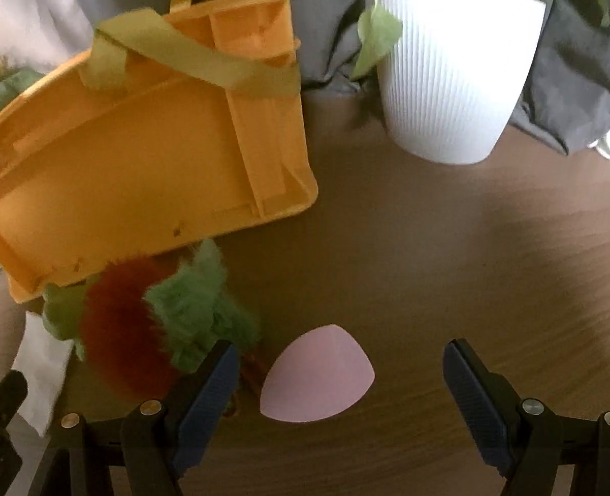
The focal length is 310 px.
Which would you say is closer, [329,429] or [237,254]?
[329,429]

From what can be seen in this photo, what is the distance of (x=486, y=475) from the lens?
0.319 feet

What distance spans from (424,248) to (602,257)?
0.15 metres

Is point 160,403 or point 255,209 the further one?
point 255,209

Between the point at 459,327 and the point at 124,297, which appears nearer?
the point at 124,297

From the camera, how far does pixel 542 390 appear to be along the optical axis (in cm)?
11.6

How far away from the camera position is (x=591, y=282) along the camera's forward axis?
0.15 metres

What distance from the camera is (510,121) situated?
274 mm

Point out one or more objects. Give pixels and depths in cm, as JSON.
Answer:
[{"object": "plush", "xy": [132, 329], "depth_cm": 11.0}, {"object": "green plant", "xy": [457, 70], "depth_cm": 16.4}, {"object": "pink egg-shaped sponge", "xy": [317, 379], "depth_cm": 11.3}]

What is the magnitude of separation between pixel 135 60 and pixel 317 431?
0.602ft

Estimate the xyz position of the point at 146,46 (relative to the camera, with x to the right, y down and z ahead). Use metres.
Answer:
(-0.066, -0.080, 0.094)

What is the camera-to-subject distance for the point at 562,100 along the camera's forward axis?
220 millimetres

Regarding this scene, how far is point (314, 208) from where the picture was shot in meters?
0.22

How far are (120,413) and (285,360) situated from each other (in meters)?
0.11

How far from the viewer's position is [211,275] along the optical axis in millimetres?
138

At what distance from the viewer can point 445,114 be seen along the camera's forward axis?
198 mm

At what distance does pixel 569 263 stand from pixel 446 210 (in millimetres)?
101

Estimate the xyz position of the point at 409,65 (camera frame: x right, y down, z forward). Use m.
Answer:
(0.067, -0.126, 0.179)
